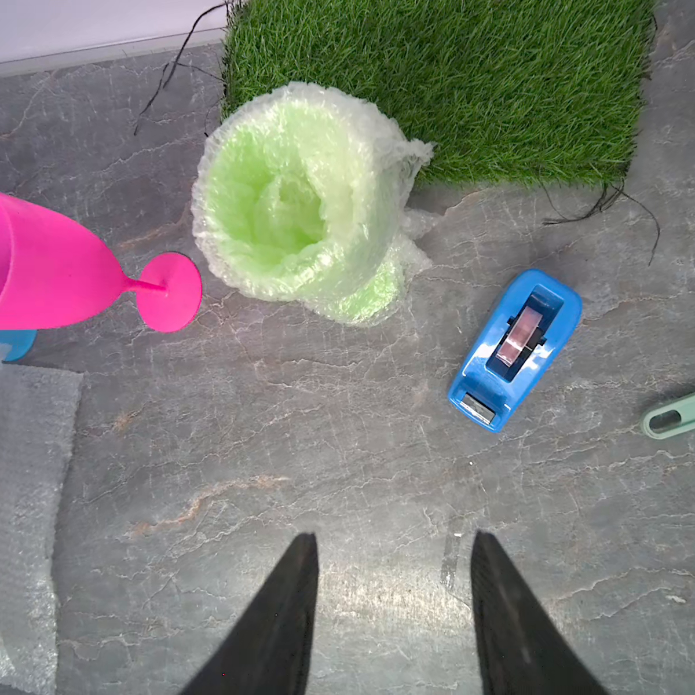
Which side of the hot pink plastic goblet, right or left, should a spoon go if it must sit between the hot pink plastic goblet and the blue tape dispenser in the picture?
right
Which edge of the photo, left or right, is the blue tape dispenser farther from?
left
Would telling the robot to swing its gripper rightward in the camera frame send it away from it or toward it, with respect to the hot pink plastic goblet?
away from it
